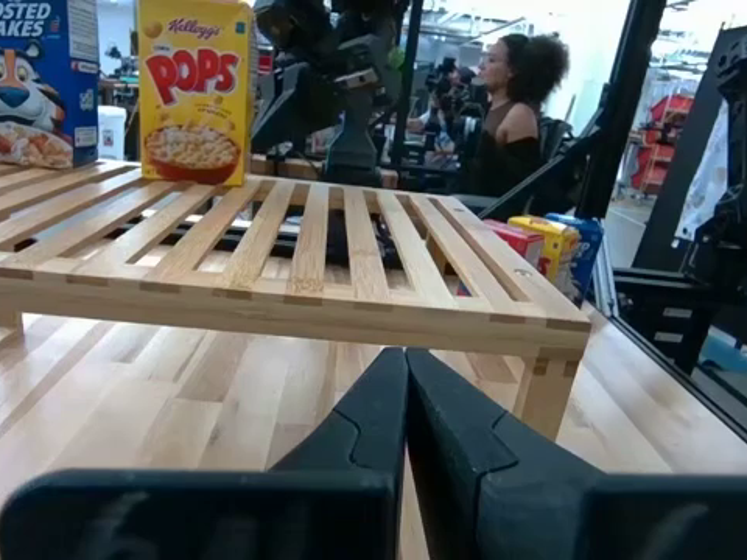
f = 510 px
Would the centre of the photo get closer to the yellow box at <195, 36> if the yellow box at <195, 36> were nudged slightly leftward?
no
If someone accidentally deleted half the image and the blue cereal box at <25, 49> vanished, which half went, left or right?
left
